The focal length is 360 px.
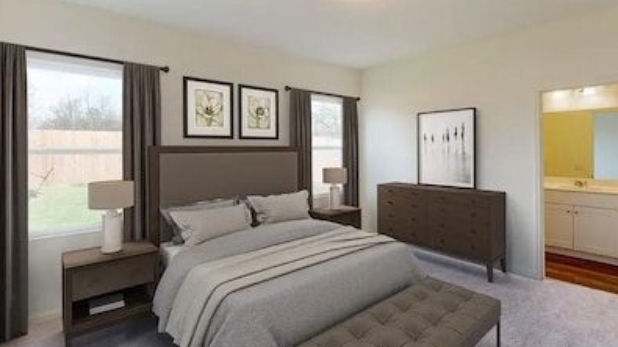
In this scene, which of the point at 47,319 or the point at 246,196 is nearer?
the point at 47,319

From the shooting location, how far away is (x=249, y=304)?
2044mm

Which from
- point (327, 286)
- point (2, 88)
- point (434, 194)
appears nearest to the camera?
point (327, 286)

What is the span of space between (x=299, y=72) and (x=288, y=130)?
0.81 m

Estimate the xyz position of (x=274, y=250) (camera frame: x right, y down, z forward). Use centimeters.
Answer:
(-25, 58, 283)

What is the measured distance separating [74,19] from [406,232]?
4130 millimetres

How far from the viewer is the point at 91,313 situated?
2.82 metres

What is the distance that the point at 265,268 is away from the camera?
8.04ft

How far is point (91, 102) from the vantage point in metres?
3.35

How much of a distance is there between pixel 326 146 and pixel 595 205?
3.46 metres

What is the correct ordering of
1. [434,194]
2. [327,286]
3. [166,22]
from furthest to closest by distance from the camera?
[434,194], [166,22], [327,286]

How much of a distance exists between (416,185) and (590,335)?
246 cm

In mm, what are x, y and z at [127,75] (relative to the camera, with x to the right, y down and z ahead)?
(-1650, -916, 3376)

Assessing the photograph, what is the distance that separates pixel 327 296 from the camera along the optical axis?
2282 millimetres

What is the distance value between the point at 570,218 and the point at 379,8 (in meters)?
3.64

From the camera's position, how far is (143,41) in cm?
351

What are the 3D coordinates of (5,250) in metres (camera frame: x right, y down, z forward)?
(-2.25, 0.56, 2.90)

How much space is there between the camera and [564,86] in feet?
11.1

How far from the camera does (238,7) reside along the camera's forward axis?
311 centimetres

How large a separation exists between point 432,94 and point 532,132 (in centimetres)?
134

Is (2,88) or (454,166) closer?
(2,88)

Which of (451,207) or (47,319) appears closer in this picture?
(47,319)

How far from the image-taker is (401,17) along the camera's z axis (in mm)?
3361
